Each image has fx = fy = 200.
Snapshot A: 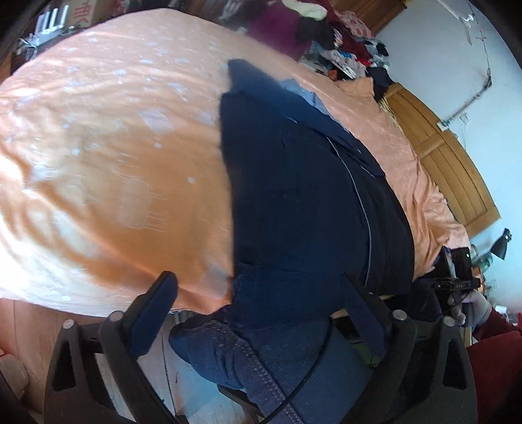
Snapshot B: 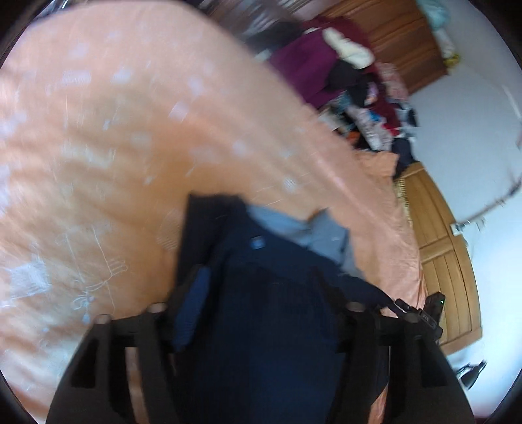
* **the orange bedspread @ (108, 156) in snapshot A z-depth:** 0.123 m
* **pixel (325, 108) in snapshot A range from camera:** 0.530 m
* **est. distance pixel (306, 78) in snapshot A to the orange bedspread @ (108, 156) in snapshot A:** 0.929 m
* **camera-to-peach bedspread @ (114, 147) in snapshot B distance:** 0.132 m
